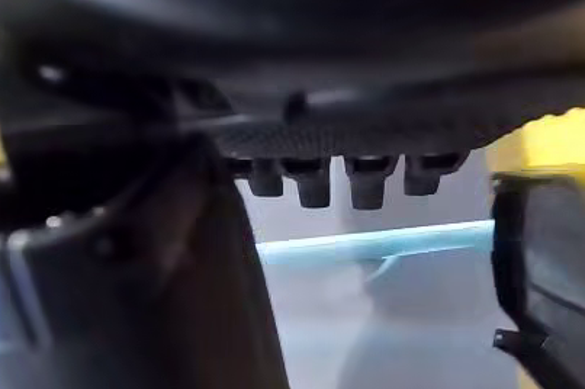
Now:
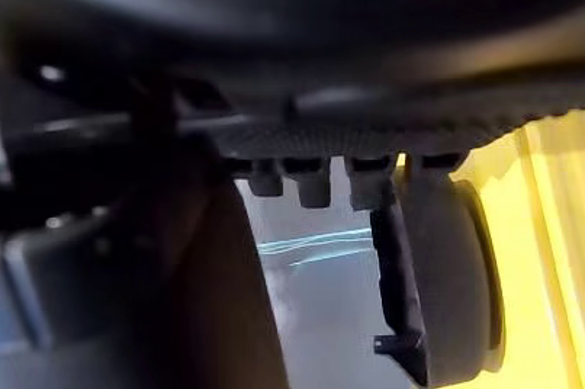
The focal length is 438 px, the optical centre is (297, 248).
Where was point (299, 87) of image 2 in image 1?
on the gripper
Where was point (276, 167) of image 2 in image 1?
on the gripper
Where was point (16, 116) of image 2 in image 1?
on the gripper
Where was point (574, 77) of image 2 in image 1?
on the gripper
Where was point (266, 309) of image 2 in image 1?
on the gripper
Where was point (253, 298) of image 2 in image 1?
on the gripper
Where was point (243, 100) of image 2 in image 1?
on the gripper
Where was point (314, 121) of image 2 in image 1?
on the gripper
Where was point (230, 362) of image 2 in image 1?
on the gripper
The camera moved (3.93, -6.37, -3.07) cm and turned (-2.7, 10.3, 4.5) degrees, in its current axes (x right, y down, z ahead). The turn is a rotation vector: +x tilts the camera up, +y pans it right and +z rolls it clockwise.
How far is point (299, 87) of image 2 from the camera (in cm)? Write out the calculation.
In image 1: it moves with the camera, so can't triangulate
Estimated depth ≈ 6.2 cm
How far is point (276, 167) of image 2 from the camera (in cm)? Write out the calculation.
In image 1: it moves with the camera, so can't triangulate
Estimated depth ≈ 10.7 cm
